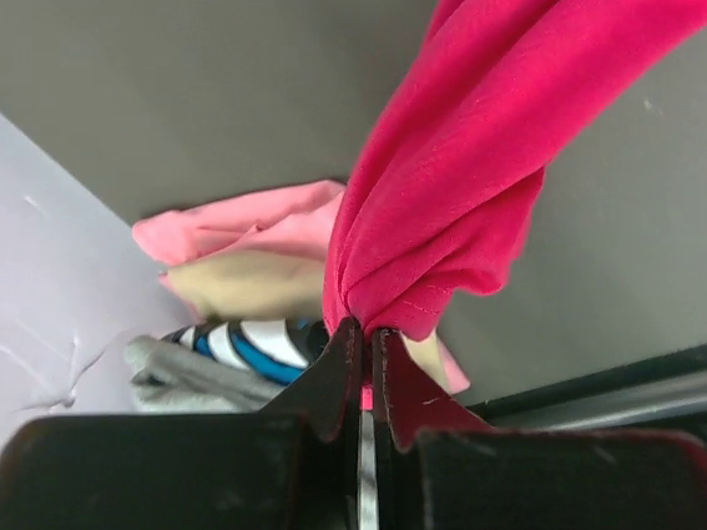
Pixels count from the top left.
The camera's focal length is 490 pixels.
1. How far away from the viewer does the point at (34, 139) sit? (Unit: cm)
37.6
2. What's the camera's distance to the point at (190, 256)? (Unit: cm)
36.5
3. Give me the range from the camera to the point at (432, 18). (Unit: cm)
20.9
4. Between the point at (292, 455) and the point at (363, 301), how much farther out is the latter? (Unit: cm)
10.3
